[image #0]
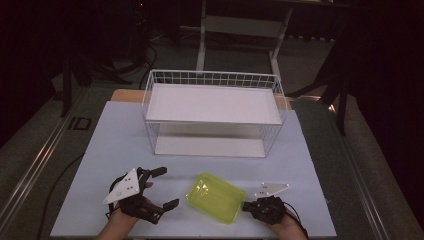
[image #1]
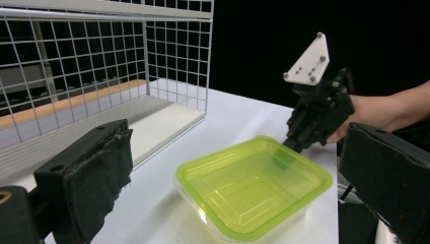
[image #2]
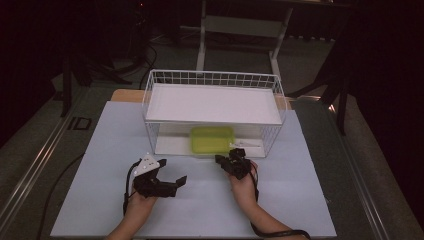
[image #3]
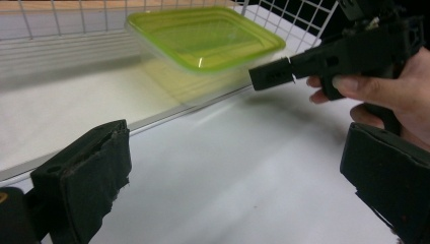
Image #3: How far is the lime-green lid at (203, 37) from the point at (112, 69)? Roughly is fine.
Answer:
11 centimetres
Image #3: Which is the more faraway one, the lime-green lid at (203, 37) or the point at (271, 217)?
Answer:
The lime-green lid at (203, 37)
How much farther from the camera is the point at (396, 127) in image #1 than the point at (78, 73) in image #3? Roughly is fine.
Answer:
13 centimetres
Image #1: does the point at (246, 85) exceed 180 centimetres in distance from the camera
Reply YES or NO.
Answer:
NO
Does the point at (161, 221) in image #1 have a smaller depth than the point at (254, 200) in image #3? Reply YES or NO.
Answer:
NO
